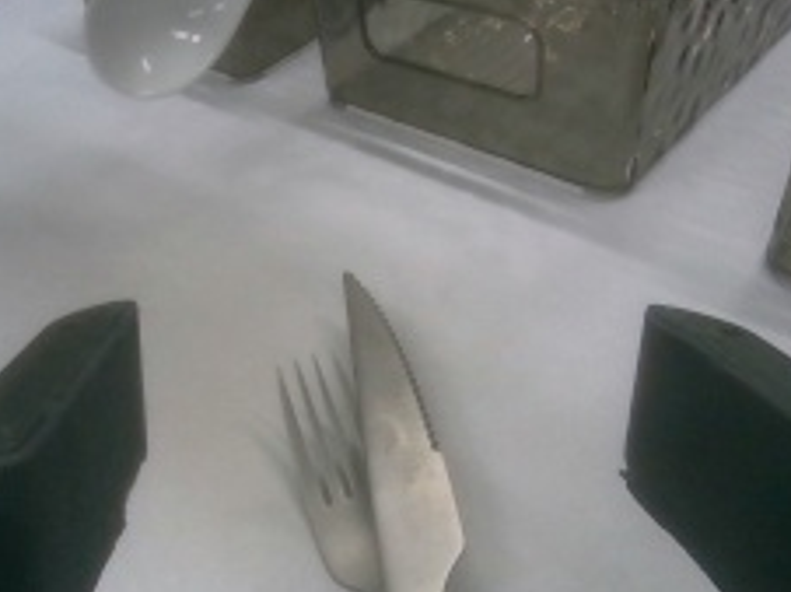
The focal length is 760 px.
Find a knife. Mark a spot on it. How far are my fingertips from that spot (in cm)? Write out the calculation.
Where the fingertips would meet: at (377, 342), depth ≈ 11.2 cm
Knife: at (418, 527), depth ≈ 17.9 cm
Ahead = object depth − fingertip depth = 17.9 − 11.2 = 6.7 cm
Right of the fingertips ≈ 1.5 cm
Down from the fingertips ≈ 4.8 cm
Total distance = √(ahead² + right² + down²) = √(6.7² + 1.5² + 4.8²) = 8.4 cm
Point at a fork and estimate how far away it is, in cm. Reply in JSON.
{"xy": [327, 446], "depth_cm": 22.0}
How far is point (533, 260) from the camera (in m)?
0.261
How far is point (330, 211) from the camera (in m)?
0.300
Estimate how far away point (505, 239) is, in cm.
27.1
